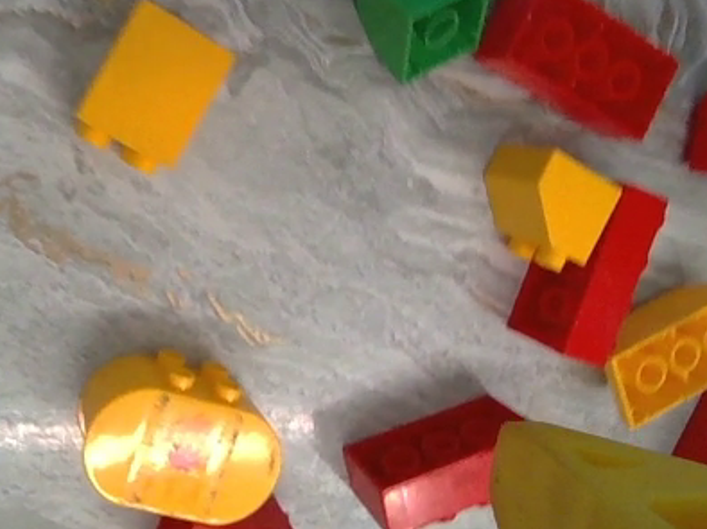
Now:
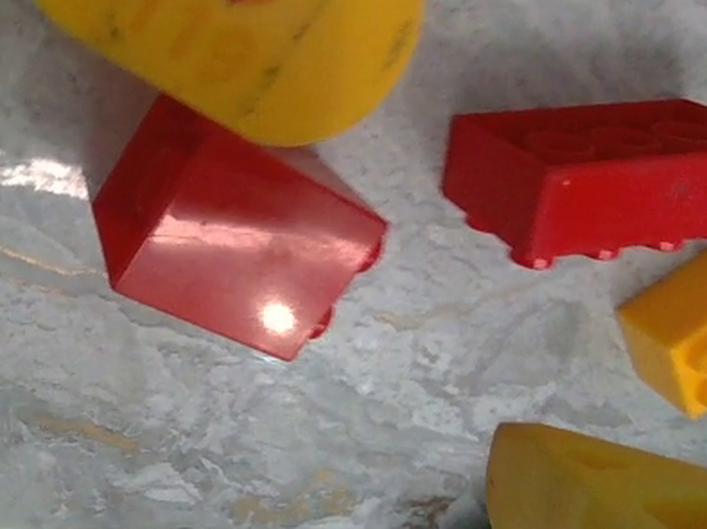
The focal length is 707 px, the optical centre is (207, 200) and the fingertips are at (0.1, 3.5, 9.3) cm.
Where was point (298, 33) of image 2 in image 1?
[221, 473]
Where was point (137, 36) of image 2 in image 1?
[147, 497]
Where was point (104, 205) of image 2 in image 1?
out of view
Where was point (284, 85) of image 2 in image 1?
[220, 497]
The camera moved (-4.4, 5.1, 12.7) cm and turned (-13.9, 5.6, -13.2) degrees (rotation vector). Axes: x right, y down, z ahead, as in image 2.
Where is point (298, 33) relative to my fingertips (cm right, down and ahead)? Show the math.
Match in image 1: (221, 473)
Lens distortion: small
With the camera's turn undone = (221, 473) rotated by (13.9, -5.6, 13.2) degrees = (113, 280)
Shift in y = 280 - 33 = 247 px
Pixels from centre = 280 - 200 = 80 px
Depth = (focal length · move down - pixels from centre · move ahead) / shift = (707 · 5.1 - 80 · 12.7) / 247 = (3605.7 - 1016) / 247 = 2589.7 / 247 = 10.5 cm
Right of the camera = (x - centre x) · depth / focal length = (298 - 207) · 10.5 / 707 = 1.4 cm
Down from the camera = (y - centre y) · depth / focal length = (33 - 200) · 10.5 / 707 = -2.5 cm
Offset = (right, down, depth) - fingertips = (1.4, -2.5, 10.5) - (0.1, 3.5, 9.3) = (1.3, -6.0, 1.2) cm
Between the fingers? no
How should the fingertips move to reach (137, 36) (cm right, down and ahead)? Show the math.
Match in image 1: (147, 497)
Lens distortion: small
With the camera's turn undone = (147, 497) rotated by (13.9, -5.6, 13.2) degrees = (39, 287)
Shift in y = 287 - 36 = 251 px
Pixels from centre = 287 - 200 = 87 px
Depth = (focal length · move down - pixels from centre · move ahead) / shift = (707 · 5.1 - 87 · 12.7) / 251 = (3605.7 - 1104.9) / 251 = 2500.8 / 251 = 10.0 cm
Right of the camera = (x - centre x) · depth / focal length = (137 - 207) · 10.0 / 707 = -1.0 cm
Down from the camera = (y - centre y) · depth / focal length = (36 - 200) · 10.0 / 707 = -2.3 cm
Offset = (right, down, depth) - fingertips = (-1.0, -2.3, 10.0) - (0.1, 3.5, 9.3) = (-1.1, -5.8, 0.7) cm
Between the fingers? no
